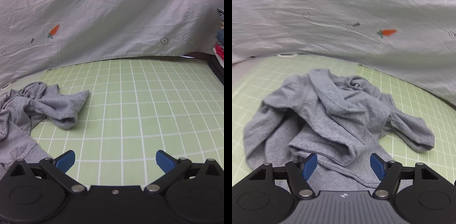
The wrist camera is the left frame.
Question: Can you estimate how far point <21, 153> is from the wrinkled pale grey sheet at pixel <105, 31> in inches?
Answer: 18.5 inches.

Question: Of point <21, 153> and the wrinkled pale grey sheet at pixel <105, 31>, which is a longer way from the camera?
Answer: The wrinkled pale grey sheet at pixel <105, 31>.

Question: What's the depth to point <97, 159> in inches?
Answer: 8.4 inches.

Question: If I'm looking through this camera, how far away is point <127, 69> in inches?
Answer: 16.3 inches.

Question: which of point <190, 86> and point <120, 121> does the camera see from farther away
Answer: Point <190, 86>.

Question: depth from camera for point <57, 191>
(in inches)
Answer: 1.9 inches.

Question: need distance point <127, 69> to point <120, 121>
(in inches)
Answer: 8.8 inches.

